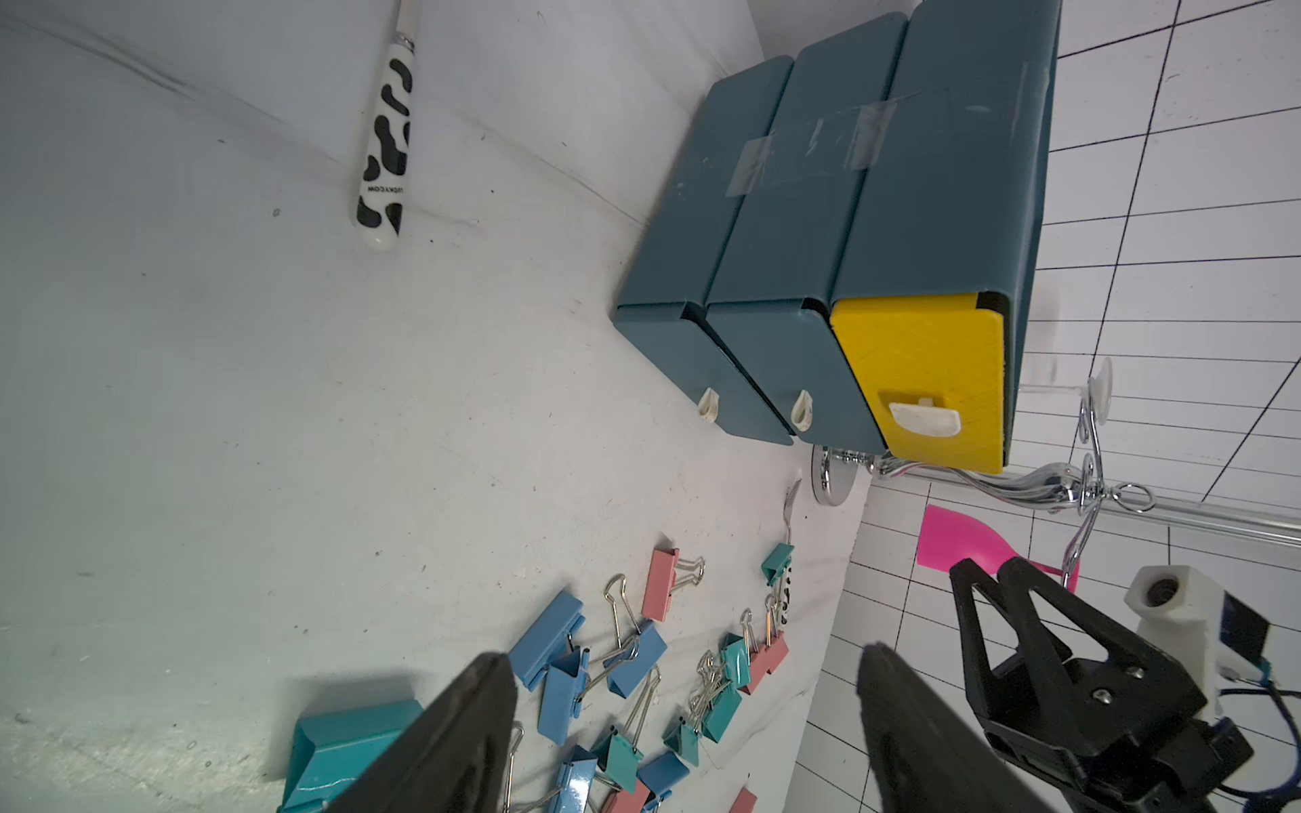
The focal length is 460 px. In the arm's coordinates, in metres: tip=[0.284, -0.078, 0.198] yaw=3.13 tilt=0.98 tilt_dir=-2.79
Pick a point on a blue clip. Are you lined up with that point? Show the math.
Blue clip: pixel (566, 673)
Where the gripper would land if lowered straight down: (336, 489)
Offset right in the image ≈ 0.110 m
Offset up in the image ≈ -0.148 m
Image right, in the arm's axes = (cos(yaw), sin(yaw)) = (cos(3.13), sin(3.13)) = (-1.000, 0.012)
Image up, in the arm's axes = (-sin(yaw), cos(yaw)) = (-0.012, -1.000)
Move = offset right * image right + offset up * image up = 0.110 * (-1.000, 0.012) + (-0.148) * (-0.012, -1.000) = (-0.108, 0.149) m
New position = tip + move = (0.284, -0.078) + (-0.108, 0.149) = (0.176, 0.071) m
Distance to move = sqrt((-0.108)^2 + 0.149^2) = 0.184 m
Lined up (within 0.02 m)? 0.184 >= 0.02, so no
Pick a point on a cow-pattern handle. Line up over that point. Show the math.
Cow-pattern handle: pixel (381, 193)
Where the gripper would land if lowered straight down: (336, 489)
Offset right in the image ≈ 0.024 m
Offset up in the image ≈ 0.117 m
Image right, in the arm's axes = (cos(yaw), sin(yaw)) = (cos(3.13), sin(3.13)) = (-1.000, 0.012)
Image up, in the arm's axes = (-sin(yaw), cos(yaw)) = (-0.012, -1.000)
Move = offset right * image right + offset up * image up = 0.024 * (-1.000, 0.012) + 0.117 * (-0.012, -1.000) = (-0.025, -0.117) m
New position = tip + move = (0.284, -0.078) + (-0.025, -0.117) = (0.259, -0.195) m
Distance to move = sqrt((-0.025)^2 + (-0.117)^2) = 0.120 m
Lined up before the move (within 0.02 m)? 0.120 >= 0.02, so no
